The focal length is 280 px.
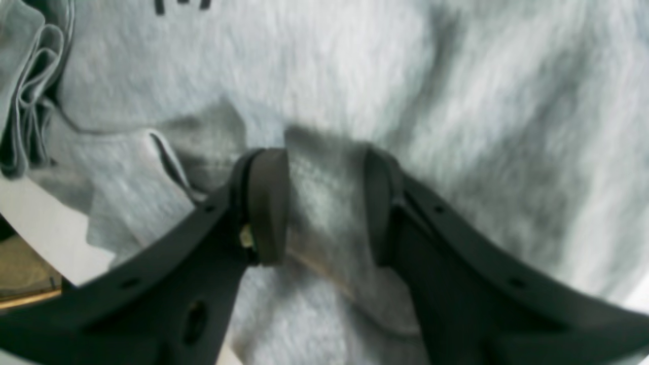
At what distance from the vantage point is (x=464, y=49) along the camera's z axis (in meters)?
0.105

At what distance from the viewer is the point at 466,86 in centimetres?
10.7

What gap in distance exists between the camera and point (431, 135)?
4.45 inches

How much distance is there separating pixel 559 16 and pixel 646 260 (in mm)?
92

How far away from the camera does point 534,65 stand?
0.100m

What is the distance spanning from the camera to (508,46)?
101mm

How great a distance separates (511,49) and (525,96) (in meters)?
0.018

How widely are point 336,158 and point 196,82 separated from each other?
8.7 centimetres

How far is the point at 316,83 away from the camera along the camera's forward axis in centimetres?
12.6

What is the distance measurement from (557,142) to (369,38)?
0.269 feet

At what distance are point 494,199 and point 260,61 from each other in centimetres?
12.1

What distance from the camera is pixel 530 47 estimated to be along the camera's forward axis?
0.099m

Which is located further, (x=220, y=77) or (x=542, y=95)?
(x=220, y=77)

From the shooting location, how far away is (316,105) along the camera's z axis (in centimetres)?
12.7

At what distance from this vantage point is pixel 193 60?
0.474 feet

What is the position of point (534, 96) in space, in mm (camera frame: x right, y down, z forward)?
(77, -32, 102)

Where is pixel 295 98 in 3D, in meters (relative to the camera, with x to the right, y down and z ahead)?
(-0.014, -0.040, 0.131)

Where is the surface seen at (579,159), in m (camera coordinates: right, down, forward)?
(0.091, -0.008, 0.098)

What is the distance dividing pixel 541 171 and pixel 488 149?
0.77 inches

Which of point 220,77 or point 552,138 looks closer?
point 552,138

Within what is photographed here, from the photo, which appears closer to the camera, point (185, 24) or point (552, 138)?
point (552, 138)
